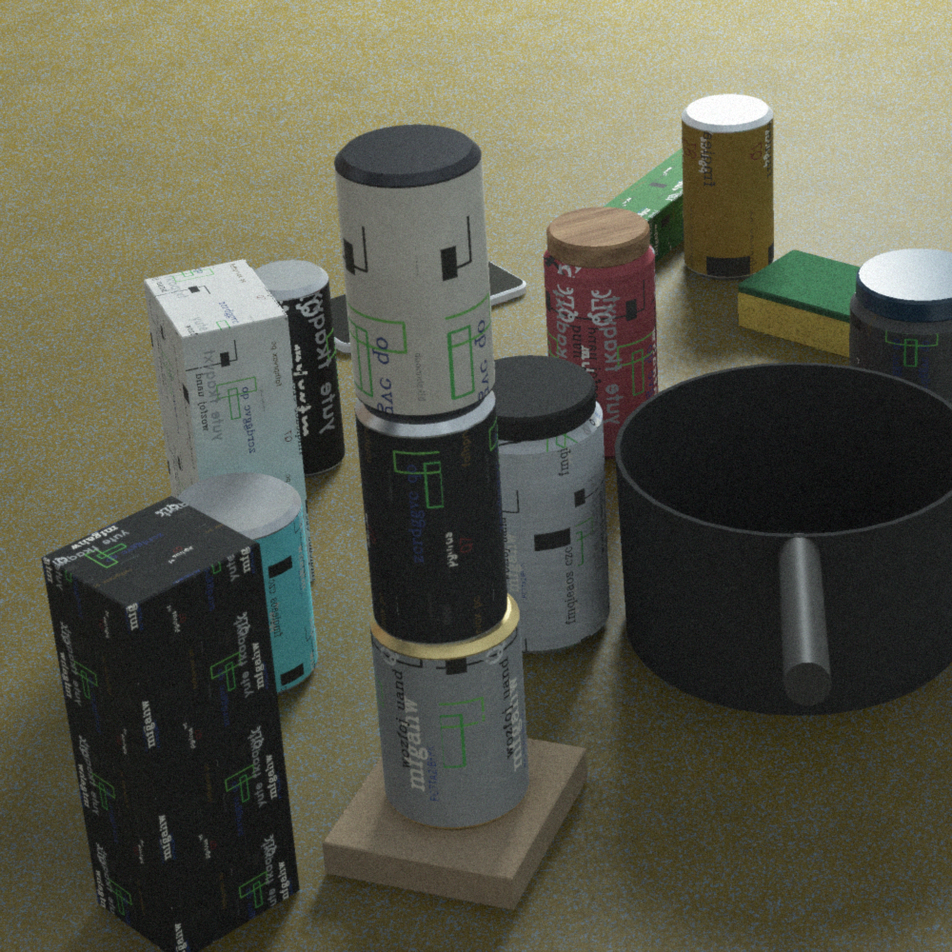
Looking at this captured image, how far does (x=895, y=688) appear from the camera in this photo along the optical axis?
4.575ft

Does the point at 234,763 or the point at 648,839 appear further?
the point at 648,839

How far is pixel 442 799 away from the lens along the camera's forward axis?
50.07 inches

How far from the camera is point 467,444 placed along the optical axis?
1179mm

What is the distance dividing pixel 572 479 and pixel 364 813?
22.6cm

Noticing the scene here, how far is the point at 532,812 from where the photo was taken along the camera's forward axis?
1.295 metres

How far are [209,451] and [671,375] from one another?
40.0 centimetres

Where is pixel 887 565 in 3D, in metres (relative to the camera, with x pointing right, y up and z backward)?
(0.217, -0.047, -1.349)

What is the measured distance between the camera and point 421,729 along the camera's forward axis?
4.113 feet

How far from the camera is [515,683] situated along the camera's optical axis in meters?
1.262

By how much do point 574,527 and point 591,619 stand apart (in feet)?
0.215

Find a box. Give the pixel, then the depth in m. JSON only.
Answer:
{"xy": [174, 723], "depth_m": 1.183}

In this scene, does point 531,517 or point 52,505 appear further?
point 52,505

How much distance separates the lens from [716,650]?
1385 mm

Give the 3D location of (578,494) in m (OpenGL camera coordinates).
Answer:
(0.056, -0.010, -1.410)

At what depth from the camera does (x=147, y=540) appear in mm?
1190

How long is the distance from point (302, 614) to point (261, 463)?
111mm

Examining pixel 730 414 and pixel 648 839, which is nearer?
pixel 648 839
